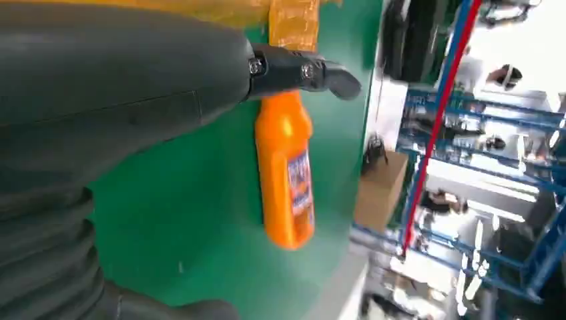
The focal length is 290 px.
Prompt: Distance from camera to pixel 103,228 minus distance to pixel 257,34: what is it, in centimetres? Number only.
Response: -8.5

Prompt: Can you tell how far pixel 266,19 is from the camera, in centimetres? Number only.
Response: 31.8

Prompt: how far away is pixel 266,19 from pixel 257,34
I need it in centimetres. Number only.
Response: 2.0

